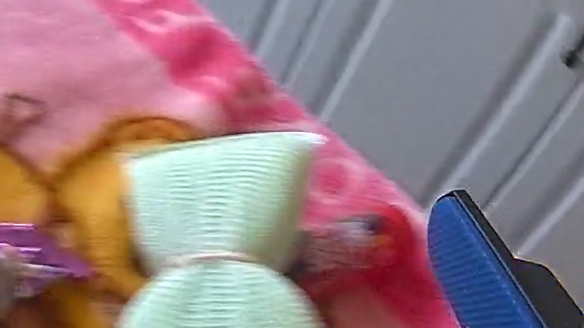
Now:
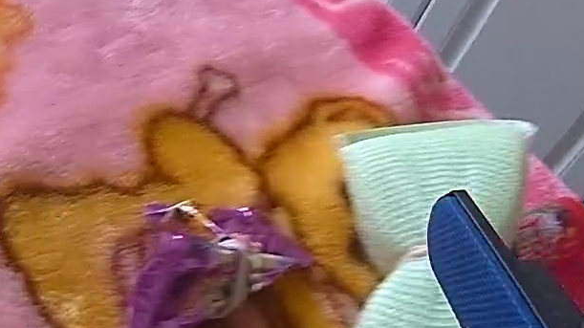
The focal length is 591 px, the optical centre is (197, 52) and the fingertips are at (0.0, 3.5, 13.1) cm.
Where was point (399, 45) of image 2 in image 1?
[219, 62]
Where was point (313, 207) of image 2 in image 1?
[100, 221]
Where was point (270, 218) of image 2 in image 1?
[52, 232]
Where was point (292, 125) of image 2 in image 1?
[92, 146]
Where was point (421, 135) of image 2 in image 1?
[204, 150]
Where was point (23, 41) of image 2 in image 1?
out of view
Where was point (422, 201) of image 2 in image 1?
[186, 214]
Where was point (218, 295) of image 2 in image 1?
out of view
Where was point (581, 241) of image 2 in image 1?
[400, 249]
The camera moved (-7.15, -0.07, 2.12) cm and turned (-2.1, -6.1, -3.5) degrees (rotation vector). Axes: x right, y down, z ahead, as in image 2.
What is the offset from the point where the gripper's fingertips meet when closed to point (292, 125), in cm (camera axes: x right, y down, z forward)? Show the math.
Same point in image 1: (92, 146)
Lens distortion: small
Corrected for the turn = (92, 146) rotated by (2.1, 6.1, 3.5) degrees = (152, 118)
Parallax in x = 152 - 292 = -140 px
Pixels from centre = 152 - 197 = -45 px
Depth = (focal length * move right - pixels from centre * move ahead) / parallax = (591 * (-7.15) - (-45) * 2.12) / (-140) = (-4225.65 - (-95.4)) / (-140) = -4130.25 / (-140) = 29.5 cm
Right of the camera = (x - centre x) * depth / focal length = (292 - 197) * 29.5 / 591 = 4.7 cm
Down from the camera = (y - centre y) * depth / focal length = (125 - 52) * 29.5 / 591 = 3.6 cm
From the fingertips = (right, down, depth) - fingertips = (4.7, 3.6, 29.5) - (0.0, 3.5, 13.1) = (4.7, 0.1, 16.4) cm
Between the fingers? no
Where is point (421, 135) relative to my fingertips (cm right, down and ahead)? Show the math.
Same point in image 1: (204, 150)
Lens distortion: too large to triangulate
Estimated depth ~ 24.3 cm
Right of the camera ~ 9.8 cm
Down from the camera ~ 3.6 cm
From the fingertips = (right, down, depth) - fingertips = (9.8, 3.6, 24.3) - (0.0, 3.5, 13.1) = (9.8, 0.1, 11.2) cm
Between the fingers? no
